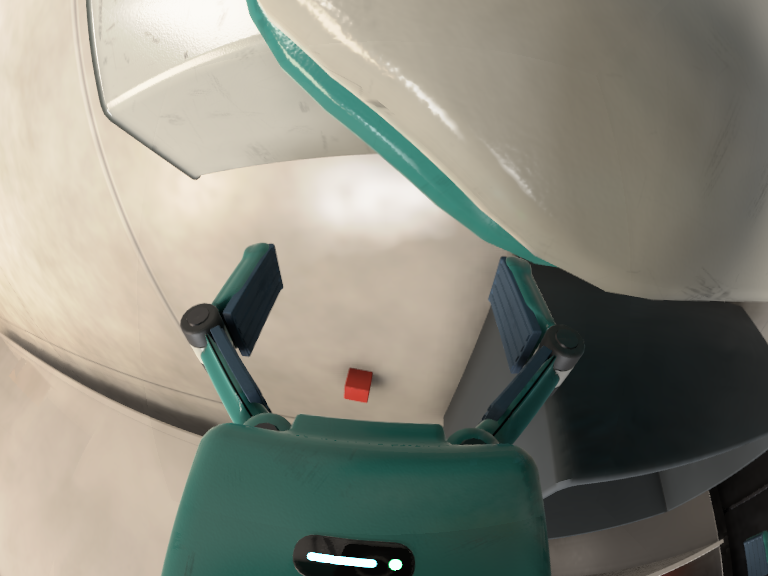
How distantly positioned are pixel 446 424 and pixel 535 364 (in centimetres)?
37.3

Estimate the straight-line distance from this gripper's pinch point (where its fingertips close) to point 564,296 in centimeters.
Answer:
16.8

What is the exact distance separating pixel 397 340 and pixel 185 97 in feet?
1.035

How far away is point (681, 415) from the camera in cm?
13.1

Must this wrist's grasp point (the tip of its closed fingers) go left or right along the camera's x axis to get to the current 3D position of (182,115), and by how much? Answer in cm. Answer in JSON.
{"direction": "left", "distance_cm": 7.6}

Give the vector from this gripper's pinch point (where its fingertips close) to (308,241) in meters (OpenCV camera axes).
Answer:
(-0.072, -0.036, 0.151)

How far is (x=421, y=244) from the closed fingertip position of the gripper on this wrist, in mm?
145

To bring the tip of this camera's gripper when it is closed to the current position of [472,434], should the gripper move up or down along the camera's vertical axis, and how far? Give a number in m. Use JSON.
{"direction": "down", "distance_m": 0.042}

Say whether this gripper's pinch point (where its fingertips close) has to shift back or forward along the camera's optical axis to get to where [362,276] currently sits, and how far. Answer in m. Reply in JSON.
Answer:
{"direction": "forward", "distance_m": 0.169}

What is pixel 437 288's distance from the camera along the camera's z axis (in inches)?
11.89

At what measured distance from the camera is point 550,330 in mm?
92

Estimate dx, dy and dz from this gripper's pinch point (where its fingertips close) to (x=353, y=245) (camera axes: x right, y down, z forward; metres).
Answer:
(-0.029, -0.031, 0.148)

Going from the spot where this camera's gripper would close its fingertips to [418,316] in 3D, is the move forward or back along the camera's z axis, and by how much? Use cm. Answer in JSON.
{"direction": "forward", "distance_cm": 19.2}

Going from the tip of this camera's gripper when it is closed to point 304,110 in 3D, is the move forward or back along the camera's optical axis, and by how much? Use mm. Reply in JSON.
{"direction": "back", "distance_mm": 42}

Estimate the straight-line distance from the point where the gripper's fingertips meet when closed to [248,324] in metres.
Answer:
0.062

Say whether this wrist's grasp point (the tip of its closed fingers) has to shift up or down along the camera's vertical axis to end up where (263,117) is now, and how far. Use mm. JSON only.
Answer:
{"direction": "up", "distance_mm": 54}

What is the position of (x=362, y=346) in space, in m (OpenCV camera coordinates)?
(-0.026, 0.070, 0.371)

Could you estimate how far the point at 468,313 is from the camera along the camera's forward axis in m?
0.317

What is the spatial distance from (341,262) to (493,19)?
28.8cm

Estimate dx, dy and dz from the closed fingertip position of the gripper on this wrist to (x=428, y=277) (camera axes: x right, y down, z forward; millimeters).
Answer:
(41, -2, 159)
